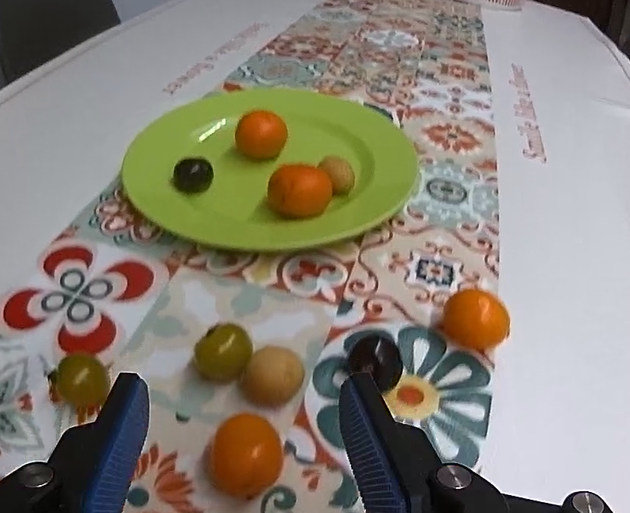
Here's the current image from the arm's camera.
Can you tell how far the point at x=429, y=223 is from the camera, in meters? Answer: It's roughly 0.325 meters from the lens.
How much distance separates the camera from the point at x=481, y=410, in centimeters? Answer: The depth is 22.1 centimeters.
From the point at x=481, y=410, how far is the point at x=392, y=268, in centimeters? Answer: 10.4 centimeters
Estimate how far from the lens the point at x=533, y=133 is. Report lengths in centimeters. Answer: That's 44.1 centimeters.
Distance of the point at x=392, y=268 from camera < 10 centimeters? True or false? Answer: false
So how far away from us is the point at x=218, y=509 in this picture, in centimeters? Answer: The point at x=218, y=509 sits about 18.0 centimeters away.
